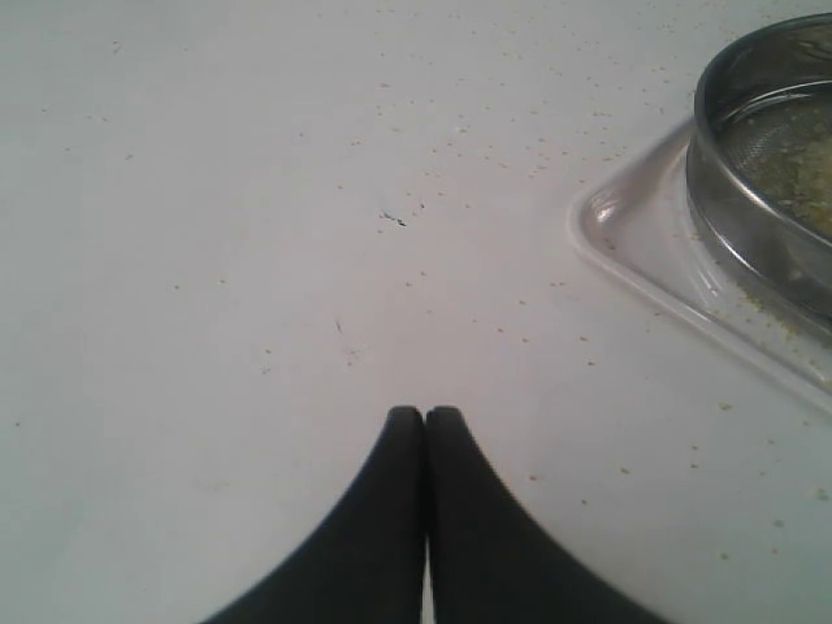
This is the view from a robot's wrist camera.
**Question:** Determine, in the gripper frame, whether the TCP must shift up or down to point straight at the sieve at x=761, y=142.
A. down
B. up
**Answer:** B

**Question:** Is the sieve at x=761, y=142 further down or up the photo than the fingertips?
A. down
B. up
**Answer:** B

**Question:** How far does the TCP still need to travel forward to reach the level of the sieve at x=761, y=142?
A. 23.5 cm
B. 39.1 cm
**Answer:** A

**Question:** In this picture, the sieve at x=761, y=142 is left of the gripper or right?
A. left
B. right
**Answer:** B

